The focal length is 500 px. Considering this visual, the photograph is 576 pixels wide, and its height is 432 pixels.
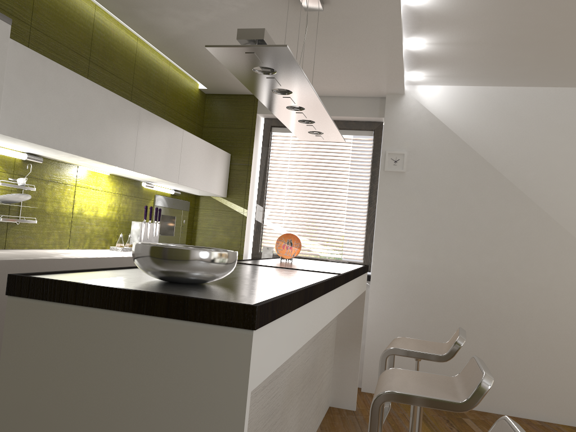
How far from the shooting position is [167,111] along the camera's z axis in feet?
14.2

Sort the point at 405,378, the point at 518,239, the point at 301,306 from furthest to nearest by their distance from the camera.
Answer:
the point at 518,239, the point at 405,378, the point at 301,306

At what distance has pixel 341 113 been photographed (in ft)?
15.5

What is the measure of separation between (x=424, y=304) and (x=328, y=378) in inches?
44.8

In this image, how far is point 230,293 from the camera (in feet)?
4.33

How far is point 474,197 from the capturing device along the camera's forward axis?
4.28m

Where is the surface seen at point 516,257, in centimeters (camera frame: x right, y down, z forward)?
(191, 35, 417)

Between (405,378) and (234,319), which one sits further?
(405,378)

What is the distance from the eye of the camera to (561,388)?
4024 mm

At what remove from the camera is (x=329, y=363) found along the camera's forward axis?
376 centimetres

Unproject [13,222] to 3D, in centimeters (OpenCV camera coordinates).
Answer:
(-151, 4, 275)

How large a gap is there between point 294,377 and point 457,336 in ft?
3.11

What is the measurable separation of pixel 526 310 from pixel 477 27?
2.31 meters

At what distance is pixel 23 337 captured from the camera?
124cm

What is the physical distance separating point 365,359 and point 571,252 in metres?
1.92

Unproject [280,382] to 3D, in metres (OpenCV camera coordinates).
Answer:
(-0.03, 0.76, 2.27)

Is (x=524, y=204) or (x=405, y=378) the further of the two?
(x=524, y=204)

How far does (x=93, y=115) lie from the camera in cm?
283

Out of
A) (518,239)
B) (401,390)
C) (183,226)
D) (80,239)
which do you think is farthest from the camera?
(183,226)

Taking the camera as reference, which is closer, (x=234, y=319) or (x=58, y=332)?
(x=234, y=319)

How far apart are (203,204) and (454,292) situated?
2.50 metres

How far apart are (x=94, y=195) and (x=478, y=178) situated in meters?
3.09

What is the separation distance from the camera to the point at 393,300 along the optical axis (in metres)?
4.39
